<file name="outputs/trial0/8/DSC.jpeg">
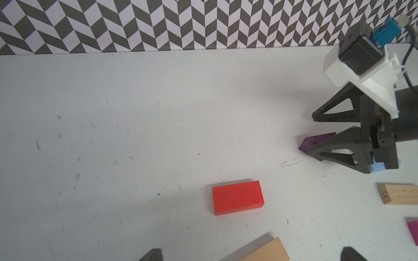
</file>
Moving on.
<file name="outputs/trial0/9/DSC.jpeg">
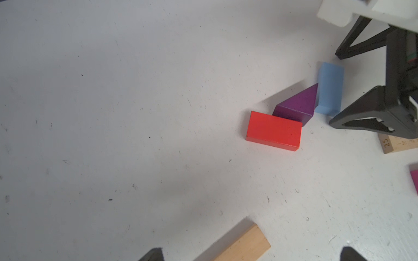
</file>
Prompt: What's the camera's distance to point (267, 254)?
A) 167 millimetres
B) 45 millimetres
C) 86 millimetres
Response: A

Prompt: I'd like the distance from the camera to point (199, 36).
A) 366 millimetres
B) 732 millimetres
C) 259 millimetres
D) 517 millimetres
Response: C

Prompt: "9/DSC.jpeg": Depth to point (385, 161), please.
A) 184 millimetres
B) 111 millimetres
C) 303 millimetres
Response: A

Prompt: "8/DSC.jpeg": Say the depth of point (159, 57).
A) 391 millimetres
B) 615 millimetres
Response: A

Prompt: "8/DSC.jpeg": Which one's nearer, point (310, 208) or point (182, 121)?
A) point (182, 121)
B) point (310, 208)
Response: B

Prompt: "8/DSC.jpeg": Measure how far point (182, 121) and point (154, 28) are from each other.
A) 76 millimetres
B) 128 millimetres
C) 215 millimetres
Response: C

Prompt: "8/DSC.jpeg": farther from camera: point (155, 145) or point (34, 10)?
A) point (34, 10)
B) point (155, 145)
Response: A

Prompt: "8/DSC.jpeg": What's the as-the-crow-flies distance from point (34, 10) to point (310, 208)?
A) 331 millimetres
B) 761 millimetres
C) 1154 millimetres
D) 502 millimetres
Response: D

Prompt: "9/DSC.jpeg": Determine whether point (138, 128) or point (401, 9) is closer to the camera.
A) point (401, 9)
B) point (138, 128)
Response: A

